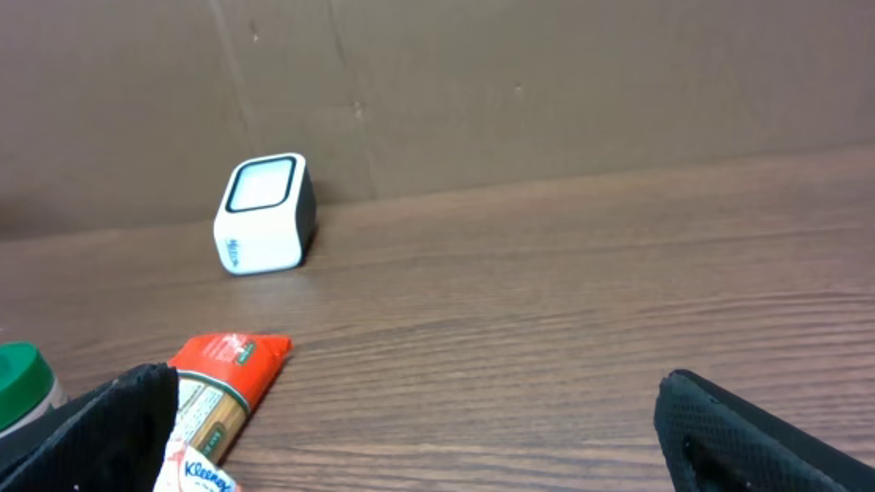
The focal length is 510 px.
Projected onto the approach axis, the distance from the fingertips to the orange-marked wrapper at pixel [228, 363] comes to 20.7 cm.
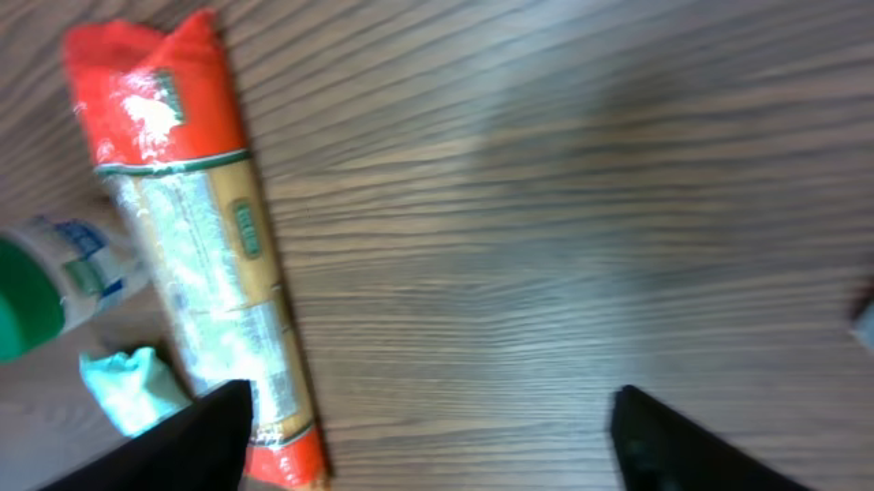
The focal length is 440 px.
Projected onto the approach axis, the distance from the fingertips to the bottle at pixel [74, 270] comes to 13.9 cm.
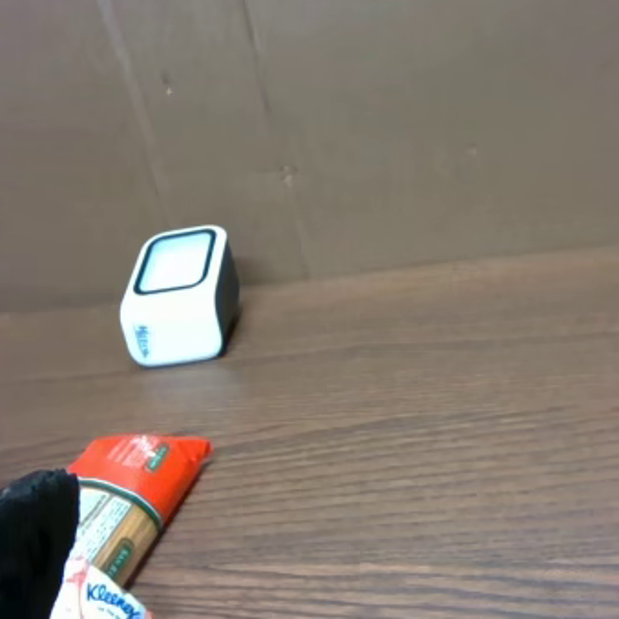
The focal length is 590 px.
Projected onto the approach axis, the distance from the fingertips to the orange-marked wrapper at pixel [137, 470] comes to 20.7 cm.
